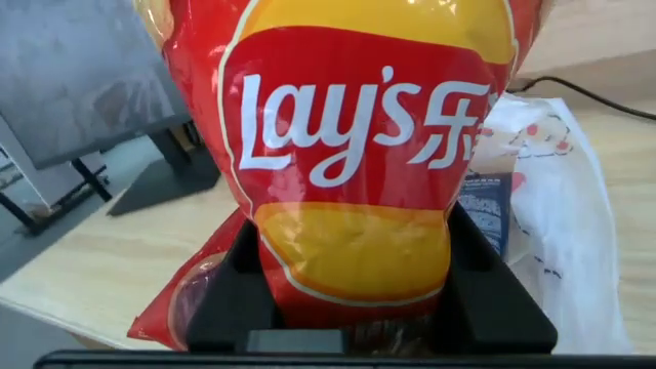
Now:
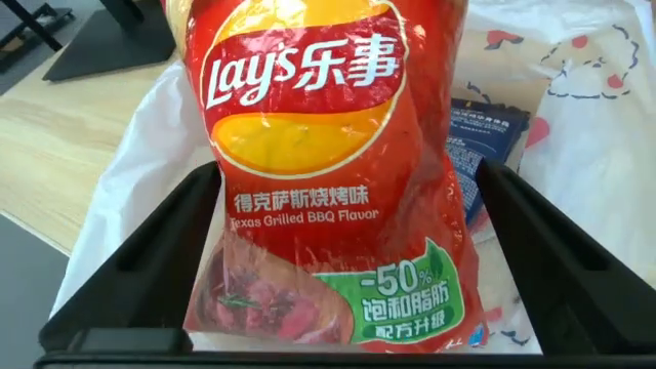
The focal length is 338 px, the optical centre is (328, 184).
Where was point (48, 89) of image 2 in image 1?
[110, 222]
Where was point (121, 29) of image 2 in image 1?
[174, 171]
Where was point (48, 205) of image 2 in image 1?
[114, 309]
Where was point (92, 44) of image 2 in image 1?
[149, 185]
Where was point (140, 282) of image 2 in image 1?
on the gripper
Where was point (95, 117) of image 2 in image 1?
[154, 236]
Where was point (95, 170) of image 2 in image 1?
[157, 275]
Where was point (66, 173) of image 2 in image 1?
[129, 282]
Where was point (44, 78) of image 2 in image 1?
[108, 214]
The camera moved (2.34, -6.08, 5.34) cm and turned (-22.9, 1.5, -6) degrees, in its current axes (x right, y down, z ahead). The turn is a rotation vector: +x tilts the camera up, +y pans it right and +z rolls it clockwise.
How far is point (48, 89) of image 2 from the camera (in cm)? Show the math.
In image 1: (110, 222)
Lens distortion: small
With the camera's turn undone = (110, 222) rotated by (22.9, -1.5, 6) degrees = (90, 58)
Parallax in x = 90 - 48 = 42 px
Pixels from centre = 90 - 328 = -238 px
Depth = (focal length * move right - pixels from centre * move ahead) / parallax = (338 * 2.34 - (-238) * 5.34) / 42 = (790.92 - (-1270.92)) / 42 = 2061.84 / 42 = 49.1 cm
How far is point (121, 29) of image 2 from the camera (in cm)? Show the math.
In image 1: (174, 171)
Lens distortion: small
With the camera's turn undone = (174, 171) rotated by (22.9, -1.5, 6) degrees = (155, 5)
Parallax in x = 155 - 121 = 34 px
Pixels from centre = 155 - 328 = -173 px
Depth = (focal length * move right - pixels from centre * move ahead) / parallax = (338 * 2.34 - (-173) * 5.34) / 34 = (790.92 - (-923.82)) / 34 = 1714.74 / 34 = 50.4 cm
